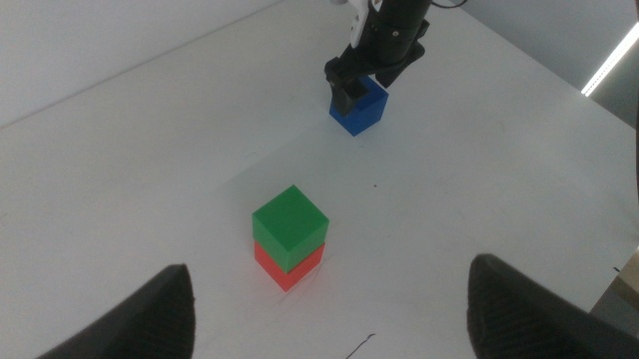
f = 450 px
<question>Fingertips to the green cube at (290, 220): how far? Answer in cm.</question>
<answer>Something like 28.4 centimetres.</answer>
